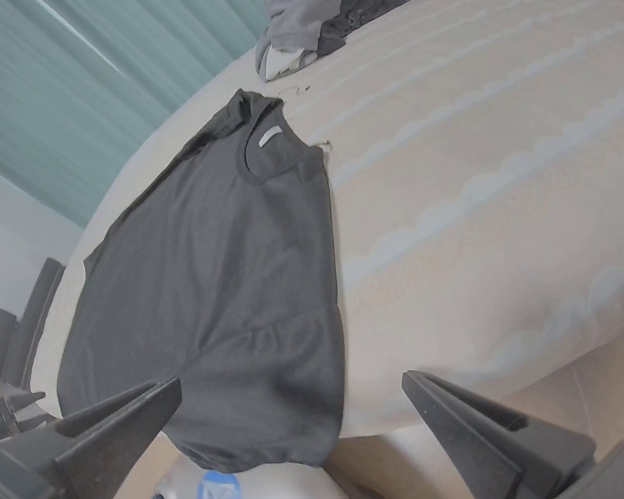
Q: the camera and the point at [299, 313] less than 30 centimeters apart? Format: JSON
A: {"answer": true}
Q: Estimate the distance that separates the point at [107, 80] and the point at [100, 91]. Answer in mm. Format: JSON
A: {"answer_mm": 108}
